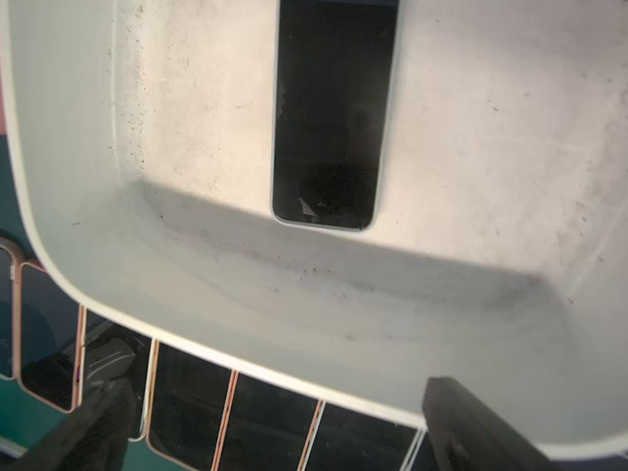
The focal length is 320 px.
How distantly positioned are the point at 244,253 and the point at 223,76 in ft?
0.387

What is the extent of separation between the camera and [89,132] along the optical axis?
188 mm

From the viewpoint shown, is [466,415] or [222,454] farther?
[222,454]

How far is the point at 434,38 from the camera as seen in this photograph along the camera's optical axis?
194mm

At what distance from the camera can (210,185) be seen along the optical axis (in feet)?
0.749

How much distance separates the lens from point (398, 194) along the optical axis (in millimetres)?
219

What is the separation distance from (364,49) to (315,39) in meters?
0.030

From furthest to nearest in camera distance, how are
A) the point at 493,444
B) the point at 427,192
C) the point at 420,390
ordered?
1. the point at 427,192
2. the point at 420,390
3. the point at 493,444

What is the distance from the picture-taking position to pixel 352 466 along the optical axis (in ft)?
0.914

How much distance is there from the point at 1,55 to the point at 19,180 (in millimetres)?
60

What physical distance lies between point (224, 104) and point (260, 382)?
20.9 cm

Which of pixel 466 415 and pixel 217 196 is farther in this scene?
pixel 217 196

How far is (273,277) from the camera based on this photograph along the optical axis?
0.235m

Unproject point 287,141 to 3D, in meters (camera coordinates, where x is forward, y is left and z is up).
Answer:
(0.213, 0.019, 0.059)

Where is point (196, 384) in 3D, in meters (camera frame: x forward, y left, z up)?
(0.276, 0.106, -0.125)

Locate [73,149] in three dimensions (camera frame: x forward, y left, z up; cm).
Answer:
(17.9, 15.1, 5.0)

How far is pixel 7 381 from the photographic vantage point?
316 mm

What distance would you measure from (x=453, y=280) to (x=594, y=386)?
79 millimetres

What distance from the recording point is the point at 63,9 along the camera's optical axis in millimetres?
156

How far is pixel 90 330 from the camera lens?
0.902 feet

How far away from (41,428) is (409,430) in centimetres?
39.7

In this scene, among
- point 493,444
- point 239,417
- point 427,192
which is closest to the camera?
point 493,444

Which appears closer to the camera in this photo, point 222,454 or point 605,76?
point 605,76
